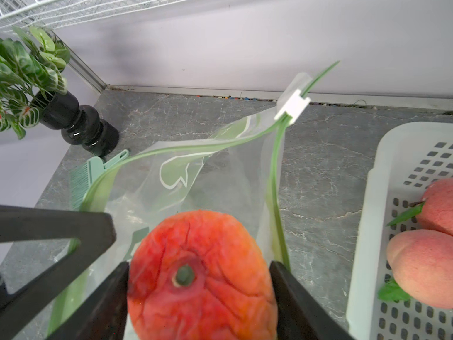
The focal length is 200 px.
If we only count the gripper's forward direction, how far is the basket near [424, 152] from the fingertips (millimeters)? 144 mm.
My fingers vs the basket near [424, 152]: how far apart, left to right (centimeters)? 25.4 cm to the right.
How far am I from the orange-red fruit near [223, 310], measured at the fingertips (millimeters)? 26 mm.
